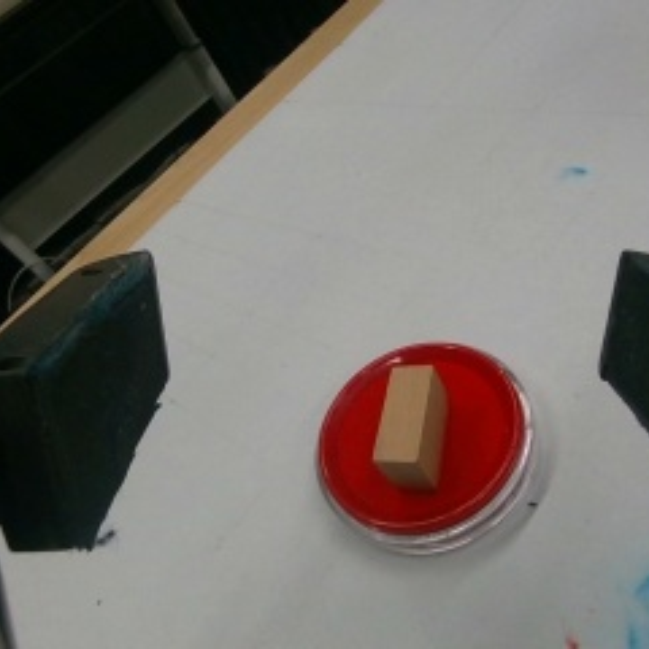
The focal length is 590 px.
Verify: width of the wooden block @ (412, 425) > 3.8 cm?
No
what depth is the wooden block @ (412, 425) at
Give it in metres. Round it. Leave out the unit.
0.18
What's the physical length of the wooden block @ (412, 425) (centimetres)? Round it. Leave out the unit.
4
